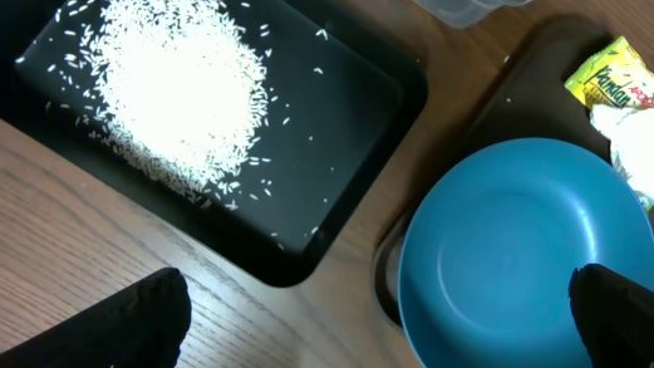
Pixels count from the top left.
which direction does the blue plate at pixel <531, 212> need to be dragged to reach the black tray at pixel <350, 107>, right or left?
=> left
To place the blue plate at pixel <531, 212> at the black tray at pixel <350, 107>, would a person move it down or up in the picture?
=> up
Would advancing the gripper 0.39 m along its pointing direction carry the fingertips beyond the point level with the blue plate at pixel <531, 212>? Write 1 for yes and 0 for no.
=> 1
